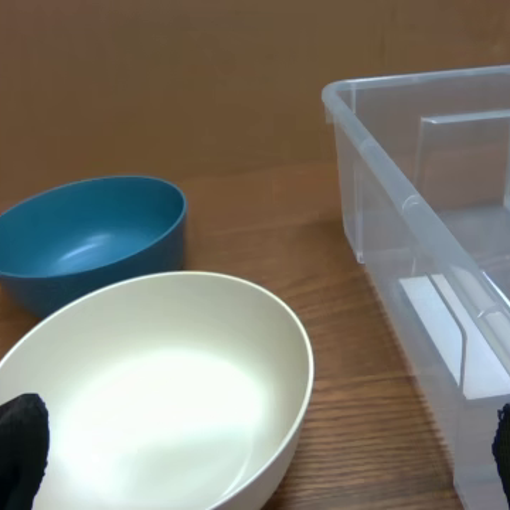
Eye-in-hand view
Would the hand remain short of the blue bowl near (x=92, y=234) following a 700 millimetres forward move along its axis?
no
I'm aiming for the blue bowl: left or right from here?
left
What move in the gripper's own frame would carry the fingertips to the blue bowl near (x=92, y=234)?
182 millimetres left, 108 millimetres down, 348 millimetres forward
